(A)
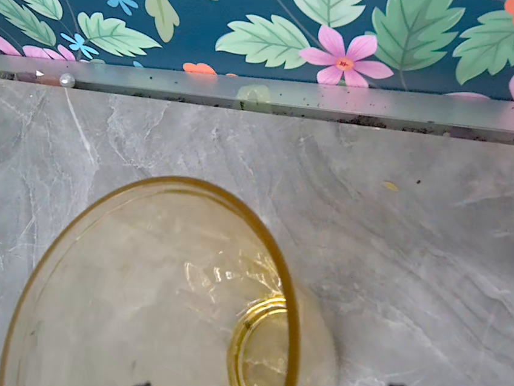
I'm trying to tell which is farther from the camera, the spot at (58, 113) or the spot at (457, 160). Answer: The spot at (58, 113)
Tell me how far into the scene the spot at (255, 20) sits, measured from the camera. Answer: About 272 millimeters
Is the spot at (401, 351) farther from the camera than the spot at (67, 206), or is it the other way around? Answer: The spot at (67, 206)
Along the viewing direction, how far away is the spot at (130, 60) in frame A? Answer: About 376 millimeters
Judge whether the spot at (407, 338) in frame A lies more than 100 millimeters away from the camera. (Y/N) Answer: Y
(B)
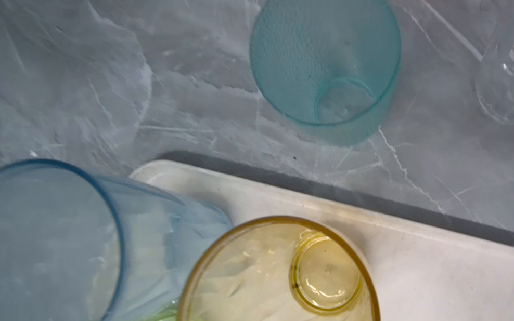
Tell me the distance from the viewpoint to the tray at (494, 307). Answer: About 224 millimeters
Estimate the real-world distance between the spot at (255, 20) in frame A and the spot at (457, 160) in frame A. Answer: About 153 millimeters
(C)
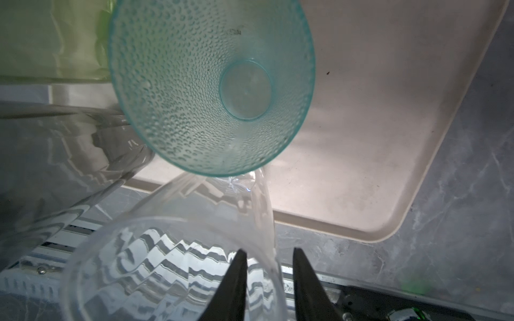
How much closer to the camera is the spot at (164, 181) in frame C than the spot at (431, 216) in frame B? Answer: 51 millimeters
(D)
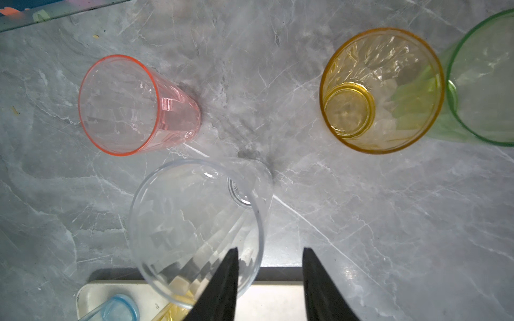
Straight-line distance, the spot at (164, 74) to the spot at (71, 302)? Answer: About 377 millimeters
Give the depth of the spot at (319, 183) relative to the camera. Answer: About 228 millimeters
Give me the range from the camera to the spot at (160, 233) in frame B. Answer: About 197 millimeters
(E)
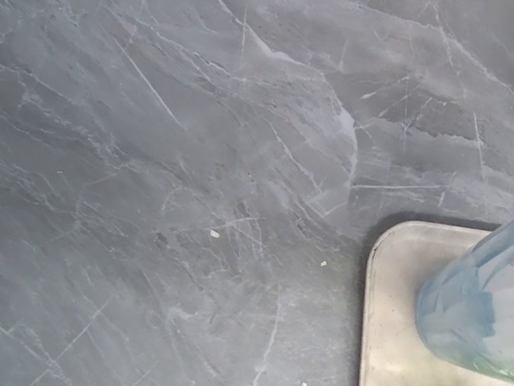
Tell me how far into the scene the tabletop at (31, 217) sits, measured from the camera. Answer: About 286 millimeters
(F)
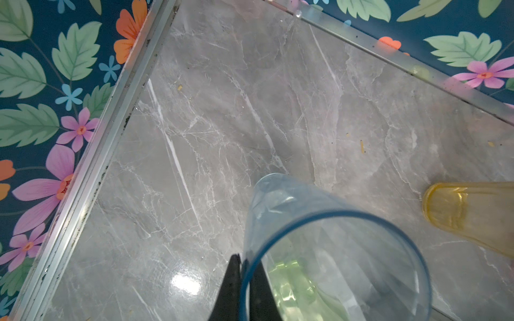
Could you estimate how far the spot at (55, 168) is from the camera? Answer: About 260 millimeters
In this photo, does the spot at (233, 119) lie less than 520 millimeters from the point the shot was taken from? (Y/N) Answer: Y
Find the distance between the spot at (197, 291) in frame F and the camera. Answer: About 243 millimeters
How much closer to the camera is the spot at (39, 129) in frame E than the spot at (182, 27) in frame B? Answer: 48 millimeters
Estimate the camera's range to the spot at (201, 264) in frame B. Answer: About 155 millimeters
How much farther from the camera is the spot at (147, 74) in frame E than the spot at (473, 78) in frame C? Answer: 133 millimeters
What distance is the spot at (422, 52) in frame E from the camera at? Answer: About 328 millimeters
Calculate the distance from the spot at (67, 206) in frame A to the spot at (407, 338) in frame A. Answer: About 257 millimeters
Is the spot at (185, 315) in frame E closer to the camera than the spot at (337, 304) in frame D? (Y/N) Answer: N
